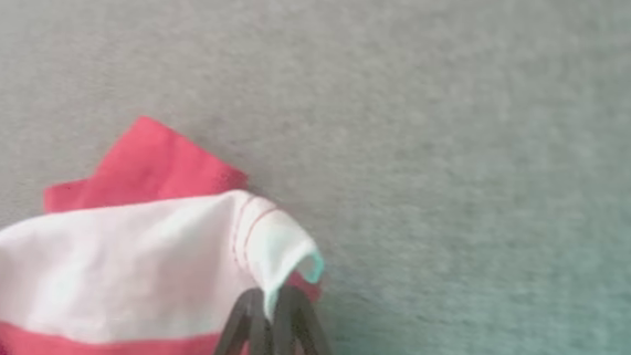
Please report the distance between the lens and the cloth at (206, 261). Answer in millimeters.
105 millimeters
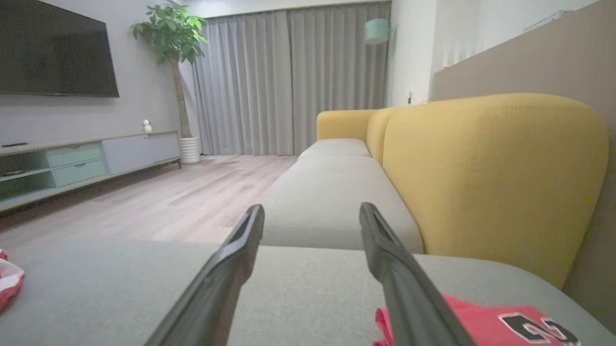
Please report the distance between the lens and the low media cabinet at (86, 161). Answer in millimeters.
1893 millimeters
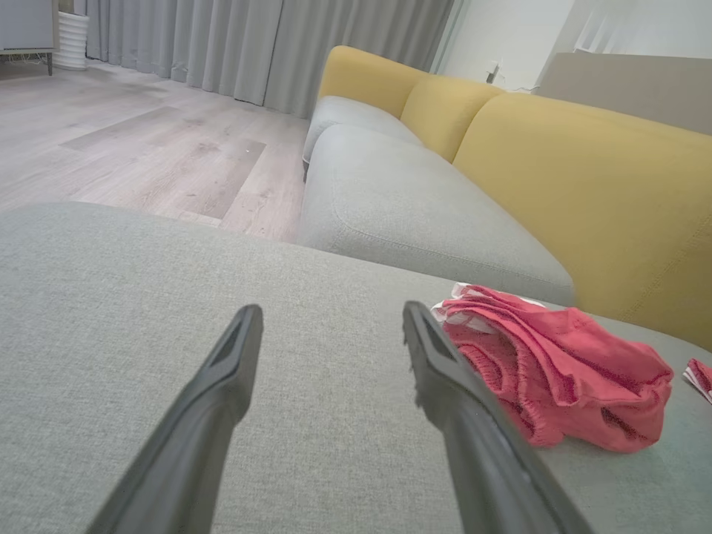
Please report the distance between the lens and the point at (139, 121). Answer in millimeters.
1898 millimeters
